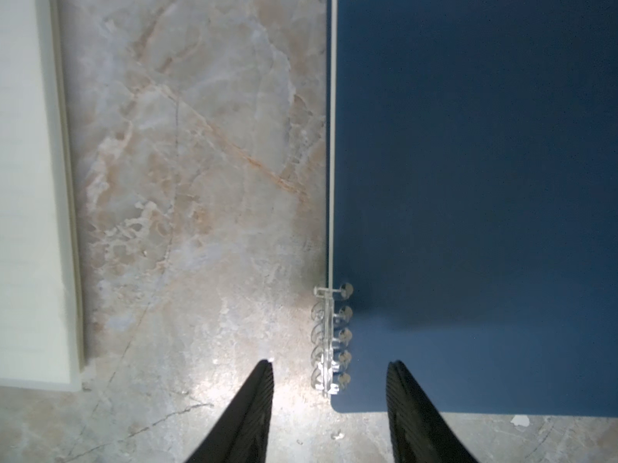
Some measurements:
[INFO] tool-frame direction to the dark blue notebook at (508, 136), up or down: up
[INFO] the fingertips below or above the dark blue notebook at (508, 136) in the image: below
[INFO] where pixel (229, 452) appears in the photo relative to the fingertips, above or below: below
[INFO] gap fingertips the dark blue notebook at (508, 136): 0.112 metres
